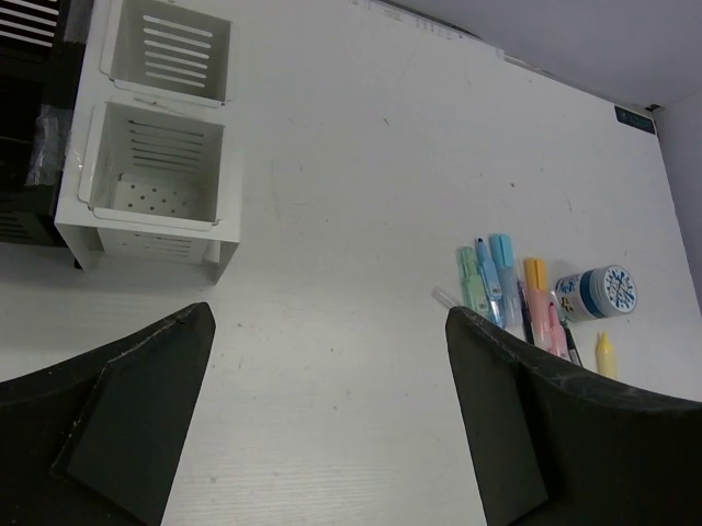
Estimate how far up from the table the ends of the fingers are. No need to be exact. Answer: The tips are 27 centimetres up.
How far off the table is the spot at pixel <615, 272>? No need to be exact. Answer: Its height is 7 centimetres.
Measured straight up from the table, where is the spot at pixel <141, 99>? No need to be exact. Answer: It's 13 centimetres up.
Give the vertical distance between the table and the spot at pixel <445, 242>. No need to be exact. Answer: Its height is 0 centimetres.
